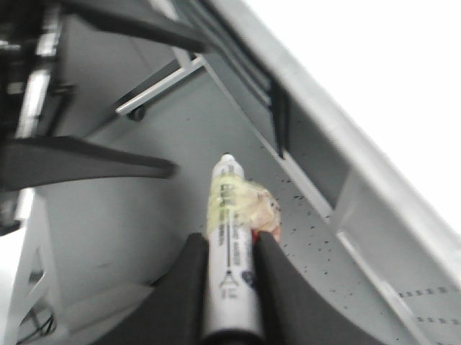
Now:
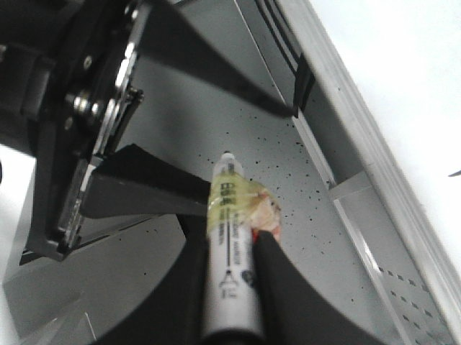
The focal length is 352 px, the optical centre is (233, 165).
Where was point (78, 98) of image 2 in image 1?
moved
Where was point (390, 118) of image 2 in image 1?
[340, 85]
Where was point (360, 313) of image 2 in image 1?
out of view
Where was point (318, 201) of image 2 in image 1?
[329, 253]
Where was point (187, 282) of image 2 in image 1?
on the gripper
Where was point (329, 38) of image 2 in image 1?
[276, 36]
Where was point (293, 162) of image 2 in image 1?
[295, 217]
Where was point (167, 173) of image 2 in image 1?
moved
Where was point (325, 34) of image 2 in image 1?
[273, 33]
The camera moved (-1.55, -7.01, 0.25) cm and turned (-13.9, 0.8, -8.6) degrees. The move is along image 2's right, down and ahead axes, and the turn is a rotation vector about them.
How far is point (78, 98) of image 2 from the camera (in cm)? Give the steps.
Match in image 1: it moved, so can't triangulate
Estimated depth ≈ 13.2 cm
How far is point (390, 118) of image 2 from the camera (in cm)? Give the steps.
Match in image 1: (340, 85)
Lens distortion: small
With the camera's turn undone = (340, 85) rotated by (13.9, -0.8, 8.6) degrees = (362, 8)
Parallax in y = 8 − 118 = -110 px
Pixels from centre = 8 − 165 = -157 px
Depth = (focal length × move down − pixels from centre × move ahead) / parallax = (352 × (-7.01) − (-157) × 0.25) / (-110) = (-2467.52 − (-39.25)) / (-110) = -2428.27 / (-110) = 22.1 cm
